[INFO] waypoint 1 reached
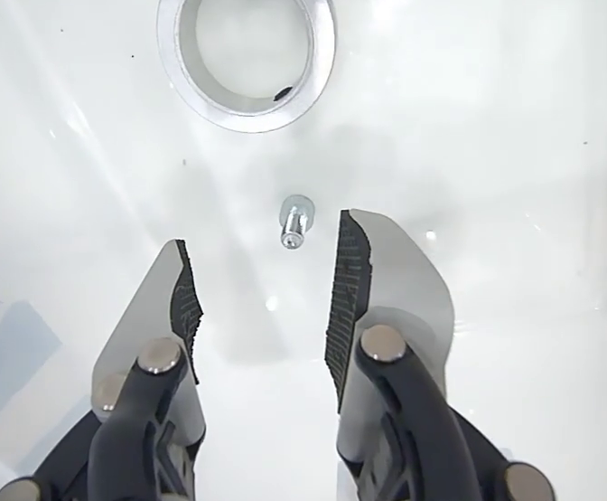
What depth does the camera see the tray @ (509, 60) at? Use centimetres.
12.5
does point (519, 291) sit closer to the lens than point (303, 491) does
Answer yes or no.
Yes.
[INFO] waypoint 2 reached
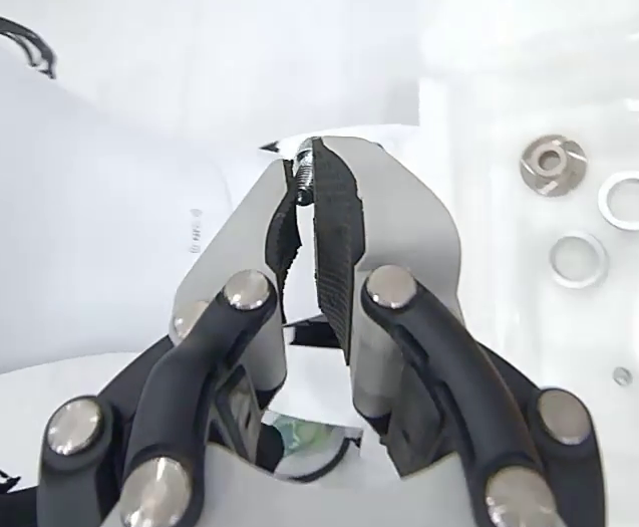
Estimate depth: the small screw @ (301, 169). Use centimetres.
13.0
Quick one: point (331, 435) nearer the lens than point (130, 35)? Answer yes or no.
Yes.
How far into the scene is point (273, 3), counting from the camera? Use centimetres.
160.0
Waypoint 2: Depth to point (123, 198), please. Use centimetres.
38.3
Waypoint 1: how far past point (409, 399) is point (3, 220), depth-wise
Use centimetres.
9.9
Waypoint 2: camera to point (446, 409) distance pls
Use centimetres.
7.6
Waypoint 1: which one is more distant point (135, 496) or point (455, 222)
point (455, 222)
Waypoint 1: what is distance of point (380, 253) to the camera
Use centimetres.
10.5
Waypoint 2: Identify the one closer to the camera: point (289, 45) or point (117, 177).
point (117, 177)
